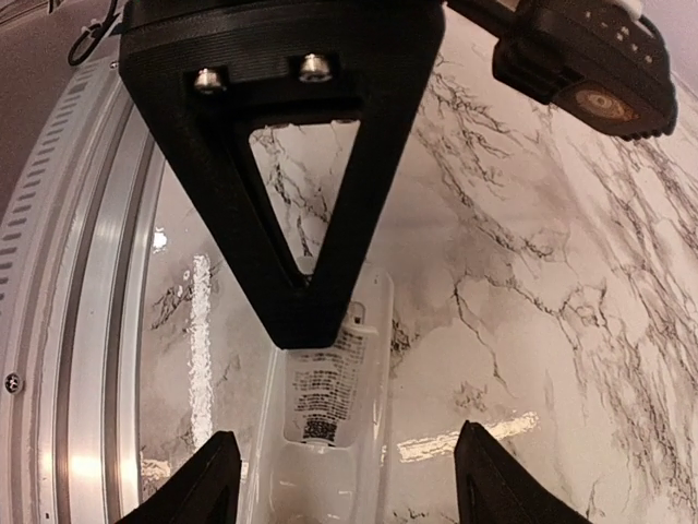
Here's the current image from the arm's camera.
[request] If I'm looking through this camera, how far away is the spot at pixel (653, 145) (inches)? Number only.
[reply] 10.4
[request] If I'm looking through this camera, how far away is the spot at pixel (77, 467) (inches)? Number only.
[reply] 4.8
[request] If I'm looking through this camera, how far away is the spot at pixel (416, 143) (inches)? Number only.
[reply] 9.0
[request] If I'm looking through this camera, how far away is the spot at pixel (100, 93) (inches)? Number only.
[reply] 9.8
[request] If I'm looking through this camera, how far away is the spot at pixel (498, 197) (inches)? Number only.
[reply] 8.3
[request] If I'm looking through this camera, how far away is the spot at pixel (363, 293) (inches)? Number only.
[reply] 5.9
